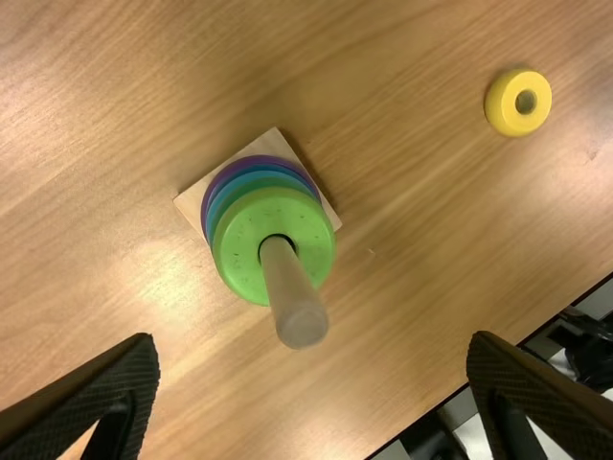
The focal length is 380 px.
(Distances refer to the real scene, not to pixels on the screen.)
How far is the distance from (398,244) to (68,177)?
242 millimetres

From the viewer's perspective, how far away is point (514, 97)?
273mm

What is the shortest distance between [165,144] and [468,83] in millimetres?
228

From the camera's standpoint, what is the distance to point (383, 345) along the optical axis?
320 mm

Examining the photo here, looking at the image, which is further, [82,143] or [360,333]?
[360,333]

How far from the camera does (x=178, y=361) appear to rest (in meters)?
0.287

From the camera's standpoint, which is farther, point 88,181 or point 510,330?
point 510,330

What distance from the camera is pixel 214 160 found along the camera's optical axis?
26.0cm

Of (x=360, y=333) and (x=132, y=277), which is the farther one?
(x=360, y=333)

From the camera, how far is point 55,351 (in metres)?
0.267

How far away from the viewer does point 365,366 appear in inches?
12.65

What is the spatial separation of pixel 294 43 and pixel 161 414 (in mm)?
296

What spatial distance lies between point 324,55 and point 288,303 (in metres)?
0.215

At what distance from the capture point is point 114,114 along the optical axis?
0.241 metres

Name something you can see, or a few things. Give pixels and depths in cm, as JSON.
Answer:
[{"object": "peg", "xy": [290, 292], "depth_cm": 10.2}]

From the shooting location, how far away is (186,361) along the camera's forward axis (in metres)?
0.288

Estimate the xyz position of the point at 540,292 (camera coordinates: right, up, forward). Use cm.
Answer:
(21.2, -5.9, 34.2)

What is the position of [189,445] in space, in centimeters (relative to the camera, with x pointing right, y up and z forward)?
(-9.9, -17.8, 30.5)
